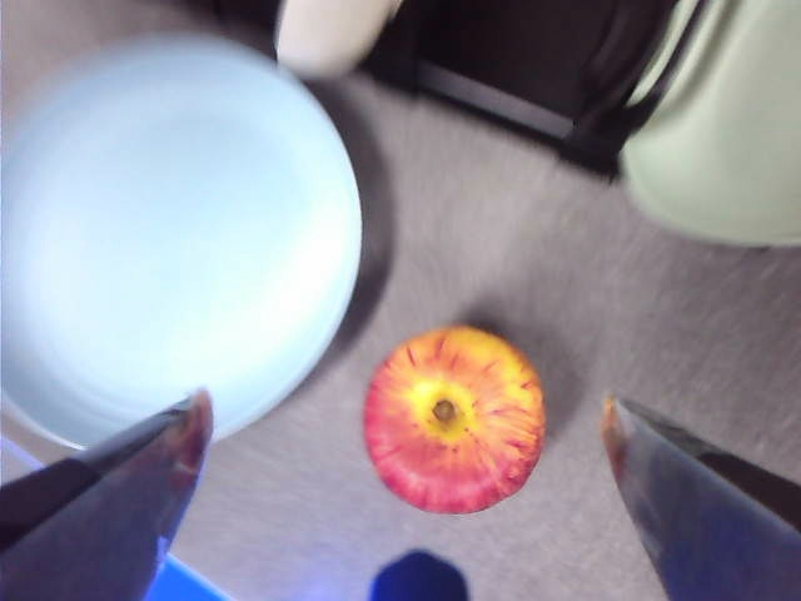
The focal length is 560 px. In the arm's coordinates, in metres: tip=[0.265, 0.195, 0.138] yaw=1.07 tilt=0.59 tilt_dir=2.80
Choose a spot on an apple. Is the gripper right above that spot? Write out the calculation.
Apple: pixel (454, 412)
Going straight down, the gripper lands at: (426, 411)
Gap right in the picture ≈ 0.009 m
Gap up in the picture ≈ -0.001 m
Picture right, in the arm's axes = (cos(yaw), sin(yaw)) = (cos(1.07), sin(1.07)) = (0.480, 0.877)
Picture up, in the arm's axes = (-sin(yaw), cos(yaw)) = (-0.877, 0.480)
Move = gap right × picture right + gap up × picture up = 0.009 × (0.480, 0.877) + (-0.001) × (-0.877, 0.480) = (0.005, 0.007) m
New position = tip + move = (0.265, 0.195) + (0.005, 0.007) = (0.270, 0.202) m
Distance to move = √(0.005² + 0.007²) = 0.009 m
Lined up (within 0.02 m)? 0.009 < 0.02, so yes
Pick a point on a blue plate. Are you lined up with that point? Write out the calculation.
Blue plate: pixel (182, 218)
Going straight down, the gripper lands at: (426, 411)
Gap right in the picture ≈ -0.125 m
Gap up in the picture ≈ 0.092 m
Picture right, in the arm's axes = (cos(yaw), sin(yaw)) = (cos(1.07), sin(1.07)) = (0.480, 0.877)
Picture up, in the arm's axes = (-sin(yaw), cos(yaw)) = (-0.877, 0.480)
Move = gap right × picture right + gap up × picture up = -0.125 × (0.480, 0.877) + 0.092 × (-0.877, 0.480) = (-0.141, -0.065) m
New position = tip + move = (0.265, 0.195) + (-0.141, -0.065) = (0.124, 0.130) m
Distance to move = √((-0.141)² + (-0.065)²) = 0.155 m
Lined up (within 0.02 m)? 0.155 ≥ 0.02, so no
